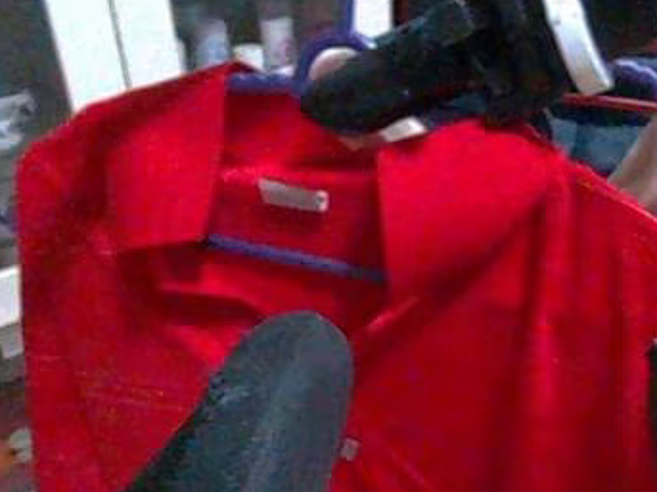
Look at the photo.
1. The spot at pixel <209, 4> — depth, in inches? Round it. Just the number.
37
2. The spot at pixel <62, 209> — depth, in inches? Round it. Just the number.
15
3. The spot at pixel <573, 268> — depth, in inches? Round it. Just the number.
13
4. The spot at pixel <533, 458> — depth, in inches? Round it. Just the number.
14
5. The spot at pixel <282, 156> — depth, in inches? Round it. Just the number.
14
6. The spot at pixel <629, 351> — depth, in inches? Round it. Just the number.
13
